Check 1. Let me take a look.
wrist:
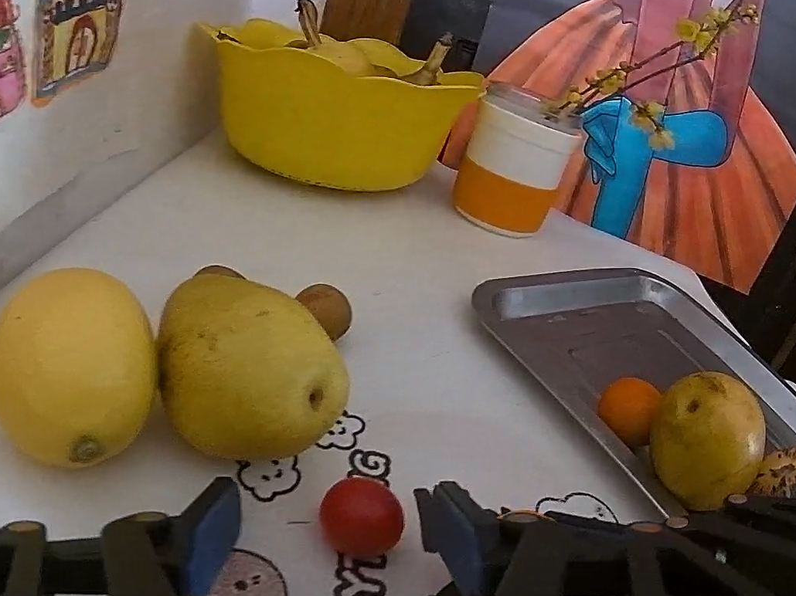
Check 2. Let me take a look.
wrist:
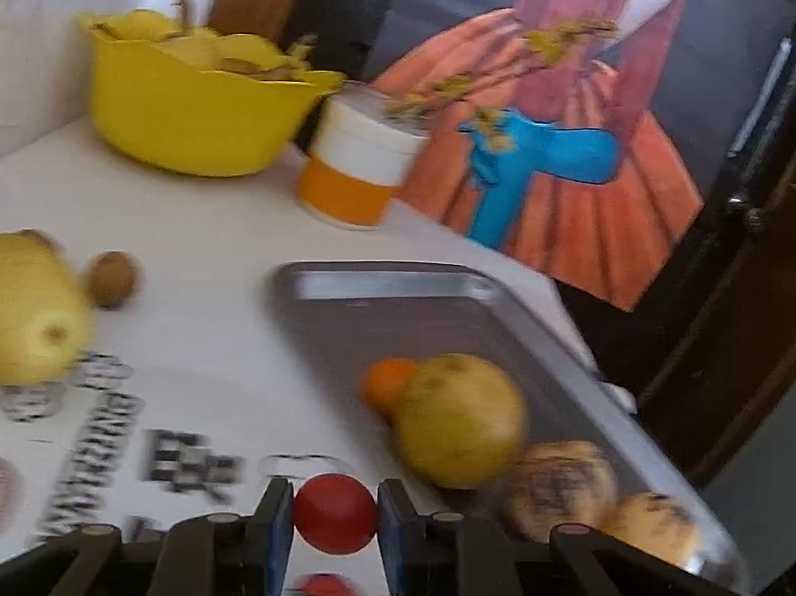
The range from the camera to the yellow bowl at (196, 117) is 352 mm.
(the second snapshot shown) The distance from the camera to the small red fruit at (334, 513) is 130 mm.
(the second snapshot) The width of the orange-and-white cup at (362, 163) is 78 mm.
